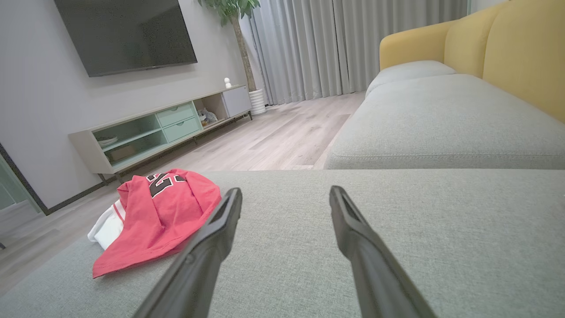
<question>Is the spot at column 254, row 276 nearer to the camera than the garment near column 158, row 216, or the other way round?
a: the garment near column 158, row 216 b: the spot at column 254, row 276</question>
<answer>b</answer>
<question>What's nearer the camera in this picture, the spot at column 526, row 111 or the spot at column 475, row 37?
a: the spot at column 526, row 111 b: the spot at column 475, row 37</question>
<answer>a</answer>
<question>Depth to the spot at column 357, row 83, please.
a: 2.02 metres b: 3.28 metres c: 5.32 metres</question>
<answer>b</answer>
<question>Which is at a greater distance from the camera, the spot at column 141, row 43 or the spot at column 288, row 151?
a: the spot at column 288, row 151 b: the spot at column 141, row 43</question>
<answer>b</answer>
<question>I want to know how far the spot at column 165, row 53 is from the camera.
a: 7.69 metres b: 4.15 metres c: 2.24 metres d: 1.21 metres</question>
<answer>c</answer>
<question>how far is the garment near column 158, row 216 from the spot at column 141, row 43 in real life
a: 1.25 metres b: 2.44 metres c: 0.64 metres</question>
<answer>b</answer>
